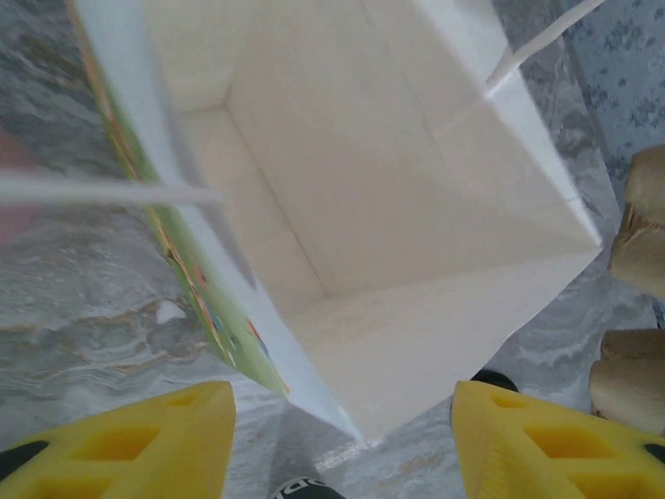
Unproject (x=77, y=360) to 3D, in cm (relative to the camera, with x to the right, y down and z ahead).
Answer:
(-19.6, 8.3, 30.4)

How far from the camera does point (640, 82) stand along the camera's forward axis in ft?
1.85

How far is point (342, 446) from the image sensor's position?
368 mm

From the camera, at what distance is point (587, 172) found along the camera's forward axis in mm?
545

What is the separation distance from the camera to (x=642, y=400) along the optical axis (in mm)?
194

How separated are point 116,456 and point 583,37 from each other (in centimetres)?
77.1

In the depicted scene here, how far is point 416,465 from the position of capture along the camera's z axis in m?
0.39

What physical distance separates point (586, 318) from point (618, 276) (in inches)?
14.07

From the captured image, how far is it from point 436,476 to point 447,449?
2.7 cm

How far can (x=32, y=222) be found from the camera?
1.004 feet

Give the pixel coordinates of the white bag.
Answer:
[416, 208]

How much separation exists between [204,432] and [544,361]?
1.588 ft

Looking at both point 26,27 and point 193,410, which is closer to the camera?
point 193,410

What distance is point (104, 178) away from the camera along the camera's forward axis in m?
0.33

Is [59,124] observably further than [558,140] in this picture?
No

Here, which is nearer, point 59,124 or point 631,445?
point 631,445

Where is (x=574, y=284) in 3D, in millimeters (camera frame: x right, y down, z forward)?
(295, 43, 504)

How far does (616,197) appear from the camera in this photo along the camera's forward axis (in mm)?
619
